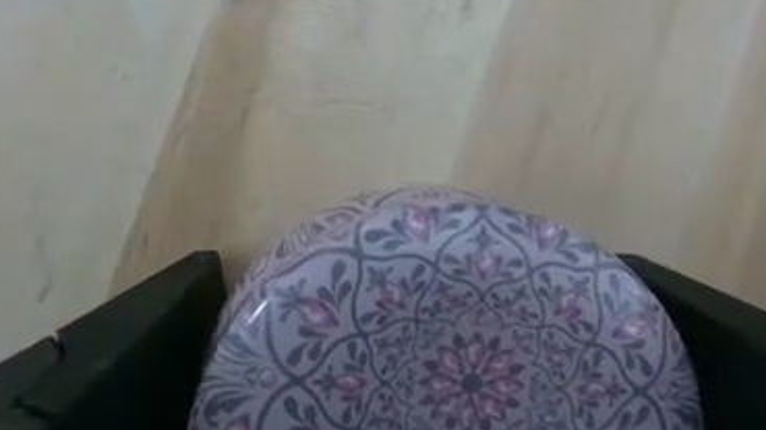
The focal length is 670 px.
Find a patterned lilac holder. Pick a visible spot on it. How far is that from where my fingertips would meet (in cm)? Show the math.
Where the fingertips would meet: at (418, 283), depth ≈ 11.0 cm
Patterned lilac holder: at (448, 389), depth ≈ 7.3 cm
Ahead = object depth - fingertip depth = 7.3 - 11.0 = -3.7 cm
Right of the fingertips ≈ 0.0 cm
Down from the fingertips ≈ 0.6 cm
Total distance = √(ahead² + right² + down²) = √((-3.7)² + 0.0² + 0.6²) = 3.7 cm
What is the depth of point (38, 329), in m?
0.102
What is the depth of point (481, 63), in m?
0.108
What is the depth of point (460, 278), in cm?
7.4
